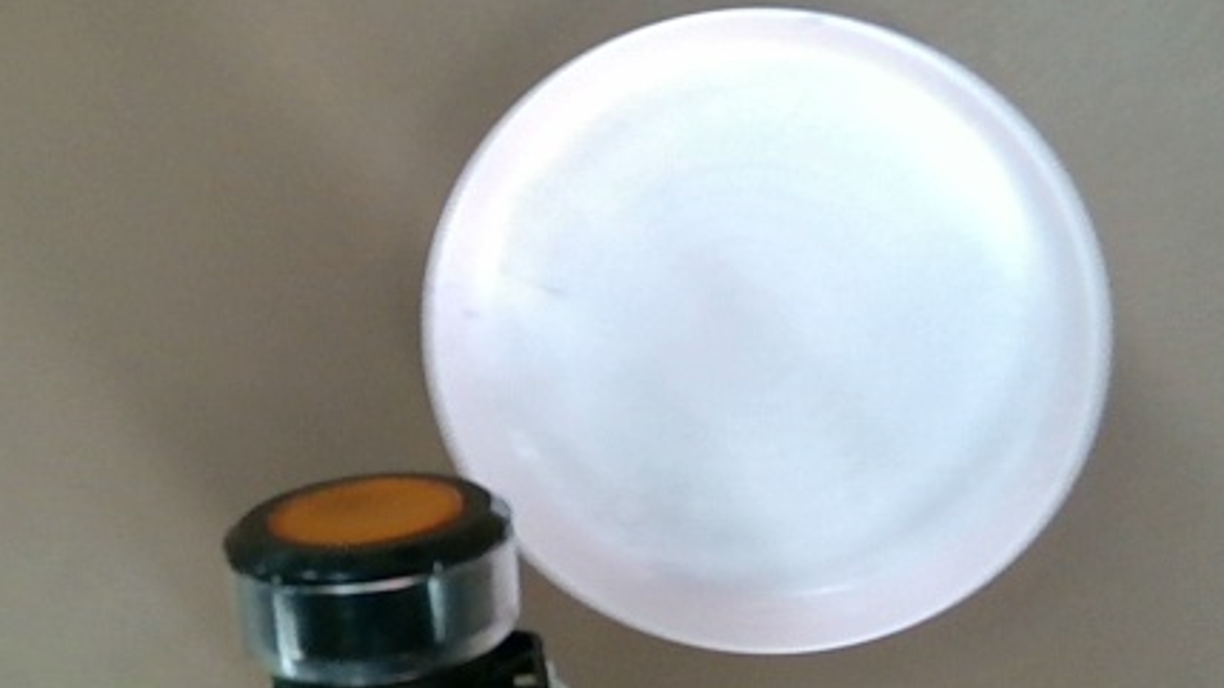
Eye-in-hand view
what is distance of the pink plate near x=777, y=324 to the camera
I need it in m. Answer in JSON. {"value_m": 0.316}
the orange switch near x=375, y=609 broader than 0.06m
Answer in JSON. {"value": false}
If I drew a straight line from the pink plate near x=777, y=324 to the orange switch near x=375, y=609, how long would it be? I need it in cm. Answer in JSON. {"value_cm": 21.8}
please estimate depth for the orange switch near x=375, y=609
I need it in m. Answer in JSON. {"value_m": 0.125}
